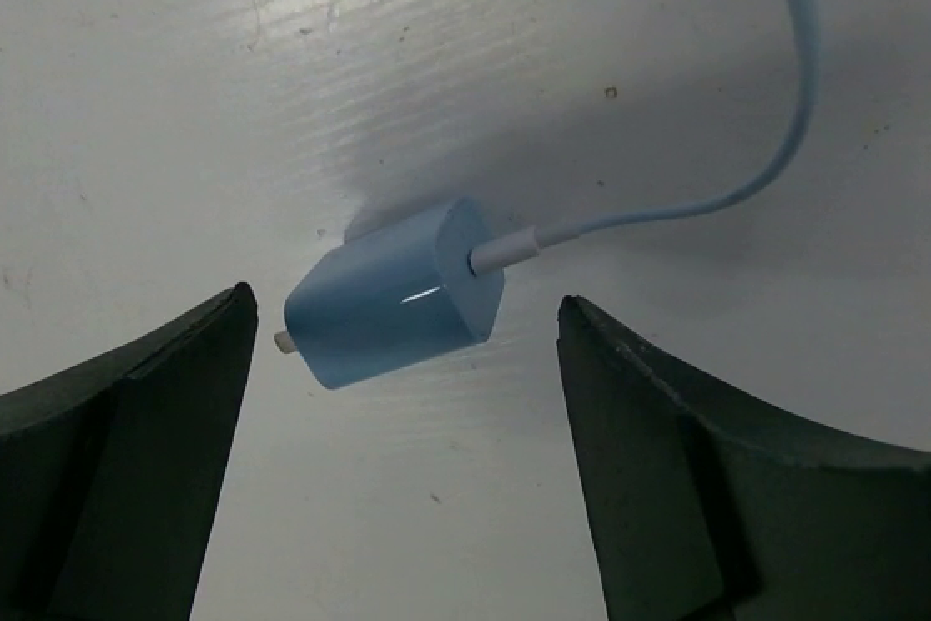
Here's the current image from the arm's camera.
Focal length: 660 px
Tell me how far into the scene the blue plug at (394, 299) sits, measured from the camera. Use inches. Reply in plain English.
Along the camera's viewing axis, the blue plug at (394, 299) is 5.7 in out.

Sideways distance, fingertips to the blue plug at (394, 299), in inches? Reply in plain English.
Compared with the fingertips, the blue plug at (394, 299) sits off to the side by 0.1 in left.

